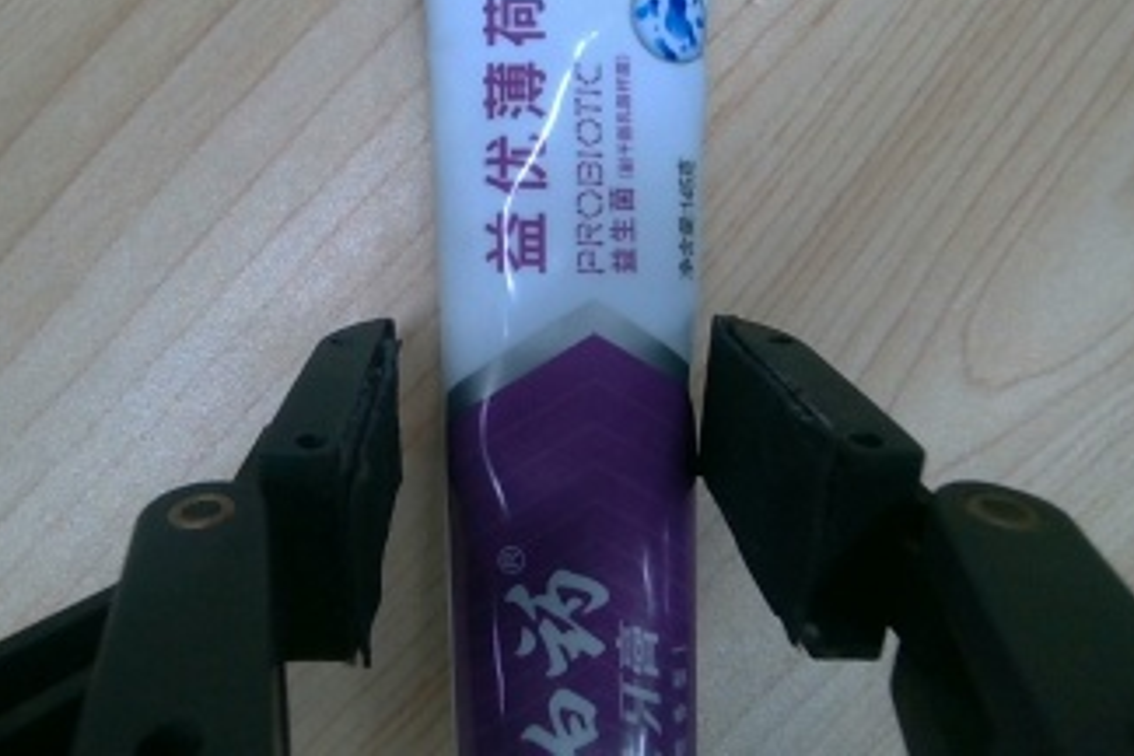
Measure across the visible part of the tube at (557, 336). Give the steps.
Real span: about 3.2 cm
Edge pixels: (442, 336), (687, 336)
Span in pixels = 687 - 442 = 245 px
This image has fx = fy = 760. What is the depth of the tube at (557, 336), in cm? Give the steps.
Depth = focal length * real span / span in pixels = 760 * 3.2 / 245 = 9.9 cm
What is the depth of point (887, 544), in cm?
7.0
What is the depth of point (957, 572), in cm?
6.0
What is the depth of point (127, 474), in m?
0.116
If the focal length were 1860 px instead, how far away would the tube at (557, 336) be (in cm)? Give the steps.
Depth = focal length * real span / span in pixels = 1860 * 3.2 / 245 = 24.3 cm
